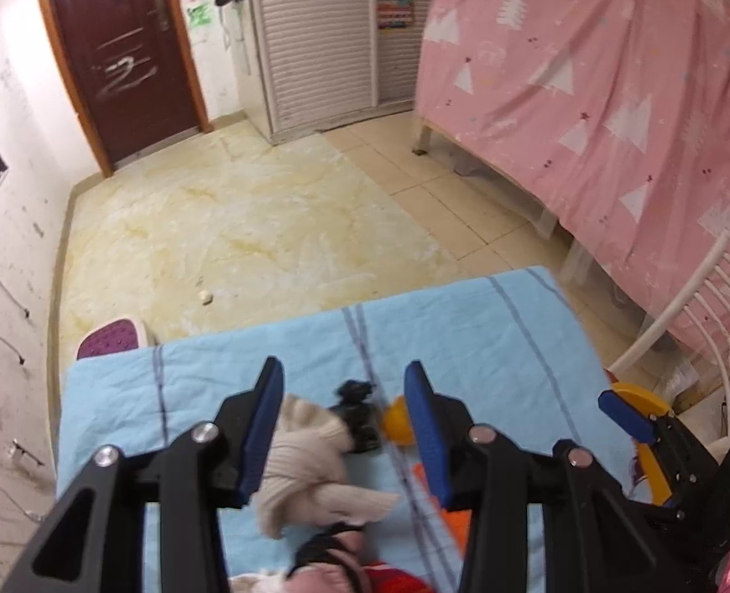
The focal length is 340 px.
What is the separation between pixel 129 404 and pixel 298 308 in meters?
0.989

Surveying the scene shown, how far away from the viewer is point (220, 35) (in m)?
1.640

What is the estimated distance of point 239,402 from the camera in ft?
0.297

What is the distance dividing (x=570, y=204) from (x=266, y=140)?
1.813 m

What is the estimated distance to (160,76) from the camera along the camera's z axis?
1644 mm

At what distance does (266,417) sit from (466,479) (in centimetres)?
5.9

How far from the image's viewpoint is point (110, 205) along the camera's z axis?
5.459 feet

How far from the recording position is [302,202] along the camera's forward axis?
1.612 metres

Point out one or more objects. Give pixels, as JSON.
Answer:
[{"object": "white chair", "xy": [713, 317]}]

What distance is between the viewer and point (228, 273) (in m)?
1.350

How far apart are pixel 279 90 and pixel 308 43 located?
0.341 meters

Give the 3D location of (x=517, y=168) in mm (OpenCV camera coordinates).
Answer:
(676, -550, 1313)

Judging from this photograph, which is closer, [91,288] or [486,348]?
[486,348]

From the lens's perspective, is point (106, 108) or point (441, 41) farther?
point (106, 108)

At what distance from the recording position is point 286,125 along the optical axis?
6.268 feet

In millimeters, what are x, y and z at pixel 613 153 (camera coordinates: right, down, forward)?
(930, -517, 932)

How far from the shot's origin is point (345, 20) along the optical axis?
4.991 feet

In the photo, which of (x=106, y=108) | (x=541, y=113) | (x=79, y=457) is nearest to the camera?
(x=79, y=457)
